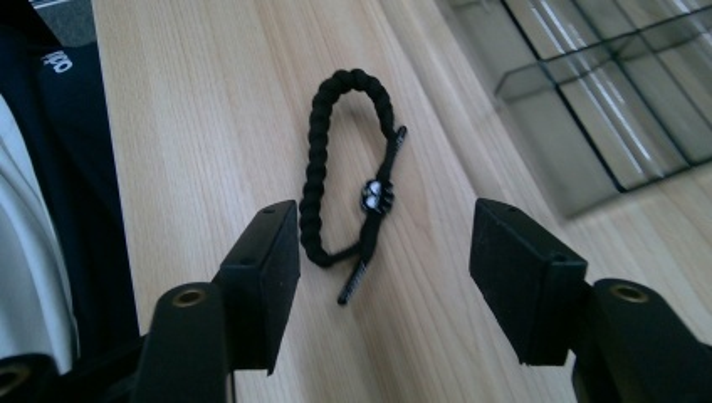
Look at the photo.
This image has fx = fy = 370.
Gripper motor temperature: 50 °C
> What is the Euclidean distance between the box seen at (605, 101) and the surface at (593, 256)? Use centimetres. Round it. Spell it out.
Eight centimetres.
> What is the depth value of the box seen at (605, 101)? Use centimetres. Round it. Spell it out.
Seventeen centimetres.
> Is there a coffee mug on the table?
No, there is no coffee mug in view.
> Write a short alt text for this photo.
A black braided loop with a dark bead lies on a light wooden table between two black gripper fingers.
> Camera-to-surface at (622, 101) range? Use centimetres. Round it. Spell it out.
Seventeen centimetres.
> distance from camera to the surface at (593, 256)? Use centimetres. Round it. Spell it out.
Fifteen centimetres.
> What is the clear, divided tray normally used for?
It is normally used for holding and sorting small items in separate compartments.
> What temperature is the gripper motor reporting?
The gripper motor is reporting 50 °C.
